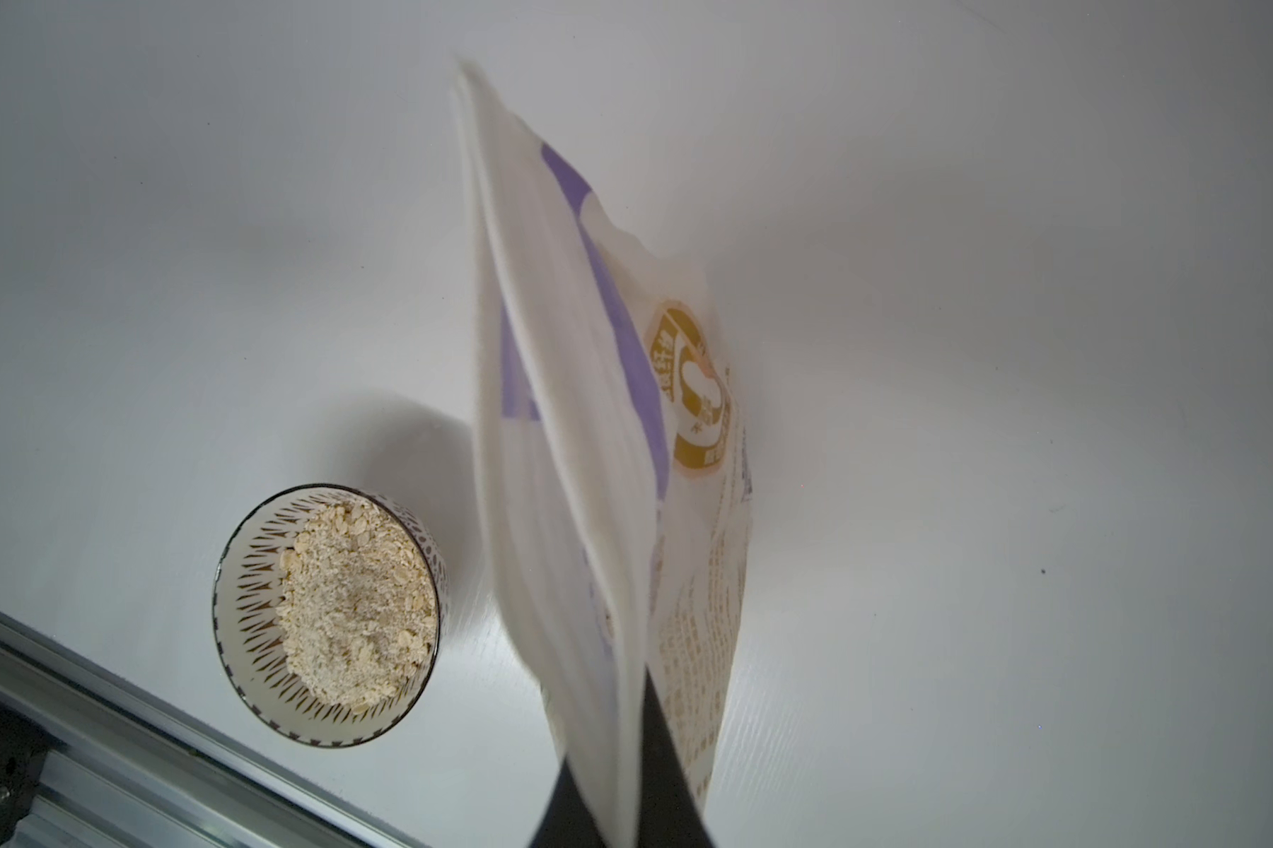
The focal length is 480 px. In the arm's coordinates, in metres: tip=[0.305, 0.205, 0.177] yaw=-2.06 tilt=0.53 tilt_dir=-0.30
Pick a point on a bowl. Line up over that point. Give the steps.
Bowl: pixel (247, 593)
Going straight down, the gripper lands at: (660, 534)
Offset right in the picture ≈ -0.205 m
Offset up in the picture ≈ -0.025 m
Picture right, in the arm's axes = (cos(yaw), sin(yaw)) = (cos(-2.06), sin(-2.06)) = (-0.470, -0.883)
Picture up, in the arm's axes = (-sin(yaw), cos(yaw)) = (0.883, -0.470)
Move = offset right × picture right + offset up × picture up = -0.205 × (-0.470, -0.883) + (-0.025) × (0.883, -0.470) = (0.074, 0.193) m
New position = tip + move = (0.305, 0.205) + (0.074, 0.193) = (0.379, 0.398) m
Length of the move = √(0.074² + 0.193²) = 0.207 m
Lined up to begin with (within 0.02 m)? 0.207 ≥ 0.02, so no
